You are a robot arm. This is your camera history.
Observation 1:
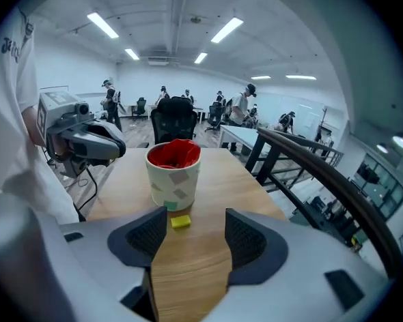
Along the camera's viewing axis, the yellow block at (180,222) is 31 cm out.
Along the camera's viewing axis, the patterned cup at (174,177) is 26 cm out.
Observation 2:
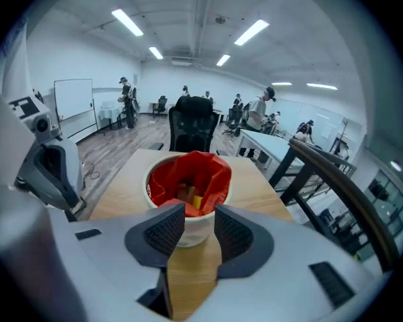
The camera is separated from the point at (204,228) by 15 cm.
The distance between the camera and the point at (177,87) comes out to 412 cm.
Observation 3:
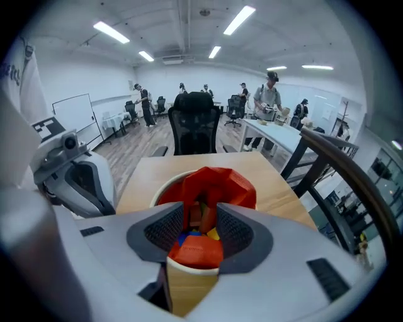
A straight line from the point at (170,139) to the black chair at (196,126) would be 186 cm long.
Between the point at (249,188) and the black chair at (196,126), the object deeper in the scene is the black chair at (196,126).
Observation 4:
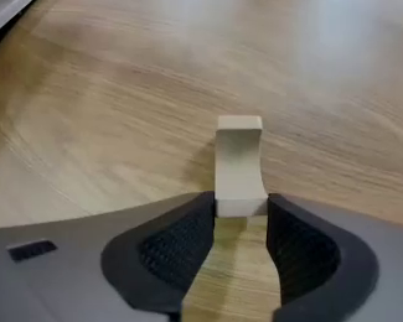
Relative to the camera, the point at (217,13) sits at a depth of 16 cm.
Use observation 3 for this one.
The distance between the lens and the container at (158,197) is 15 cm.
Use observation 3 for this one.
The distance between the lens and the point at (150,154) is 201 cm.
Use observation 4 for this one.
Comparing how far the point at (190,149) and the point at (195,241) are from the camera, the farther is the point at (190,149).
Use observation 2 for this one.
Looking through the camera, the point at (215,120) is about 98 cm away.
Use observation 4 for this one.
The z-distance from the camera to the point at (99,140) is 15 cm.
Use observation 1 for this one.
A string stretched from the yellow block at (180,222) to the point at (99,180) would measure 178 cm.
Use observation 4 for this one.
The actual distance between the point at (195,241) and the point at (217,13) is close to 21 cm.
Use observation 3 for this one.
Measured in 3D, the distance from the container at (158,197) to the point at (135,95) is 599 cm.
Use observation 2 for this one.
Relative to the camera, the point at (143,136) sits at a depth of 260 cm.
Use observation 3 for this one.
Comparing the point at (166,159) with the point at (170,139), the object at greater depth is the point at (170,139).
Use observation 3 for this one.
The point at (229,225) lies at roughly 7 cm from the camera.
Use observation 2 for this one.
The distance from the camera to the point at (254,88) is 421 cm.
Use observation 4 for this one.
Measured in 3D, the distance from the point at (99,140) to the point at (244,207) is 12 cm.
